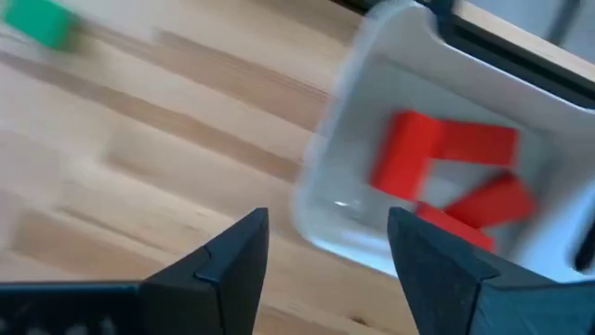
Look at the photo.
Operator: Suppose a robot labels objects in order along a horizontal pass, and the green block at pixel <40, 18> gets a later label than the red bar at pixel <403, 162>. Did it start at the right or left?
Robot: Right.
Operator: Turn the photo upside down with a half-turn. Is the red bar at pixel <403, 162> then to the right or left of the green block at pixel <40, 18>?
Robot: Left.
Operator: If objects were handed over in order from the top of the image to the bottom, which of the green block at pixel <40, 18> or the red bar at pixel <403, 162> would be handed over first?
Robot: The green block.
